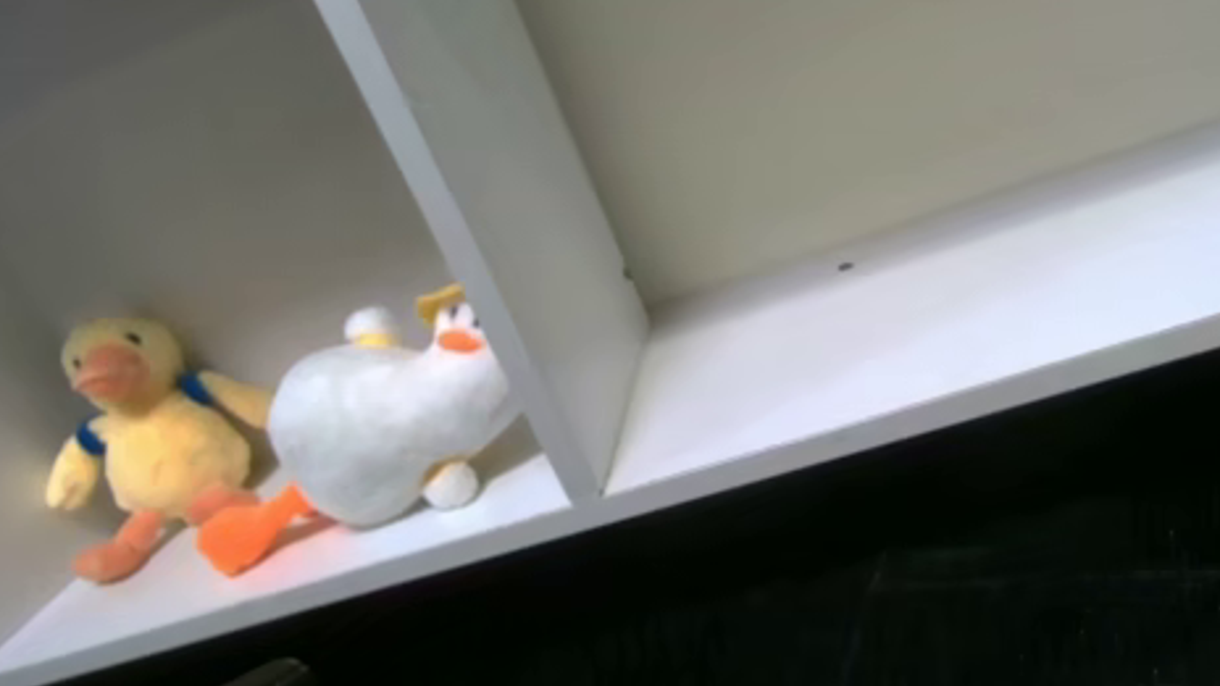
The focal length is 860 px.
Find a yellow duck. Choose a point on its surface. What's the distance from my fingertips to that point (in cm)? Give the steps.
Where the fingertips would meet: at (737, 685), depth ≈ 9.9 cm
Yellow duck: at (169, 448), depth ≈ 42.5 cm
Ahead = object depth - fingertip depth = 42.5 - 9.9 = 32.6 cm
Right of the fingertips ≈ -28.1 cm
Down from the fingertips ≈ -1.7 cm
Total distance = √(ahead² + right² + down²) = √(32.6² + (-28.1)² + (-1.7)²) = 43.1 cm
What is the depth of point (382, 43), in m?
0.251
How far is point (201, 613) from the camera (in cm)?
35.1
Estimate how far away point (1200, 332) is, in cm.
28.1
